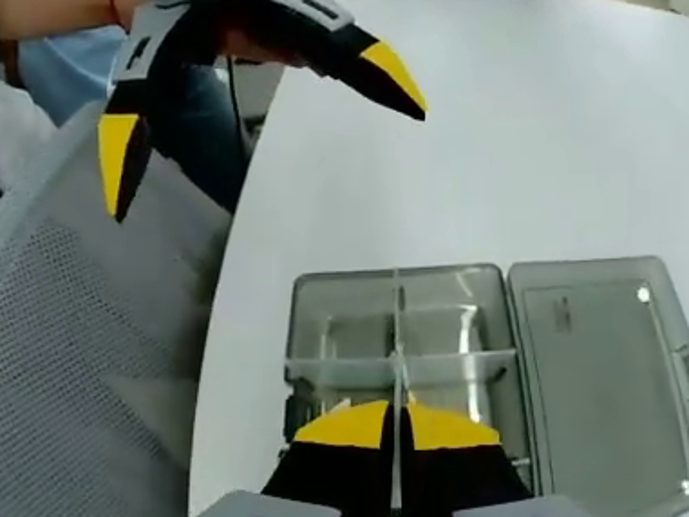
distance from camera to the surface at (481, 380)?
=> 20.3 centimetres
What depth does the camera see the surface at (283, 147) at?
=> 35.9 centimetres
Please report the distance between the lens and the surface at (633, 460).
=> 13.7 centimetres
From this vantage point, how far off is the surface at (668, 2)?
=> 215.2 centimetres
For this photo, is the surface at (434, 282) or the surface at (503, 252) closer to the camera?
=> the surface at (434, 282)
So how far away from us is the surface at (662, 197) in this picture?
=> 24.2 centimetres
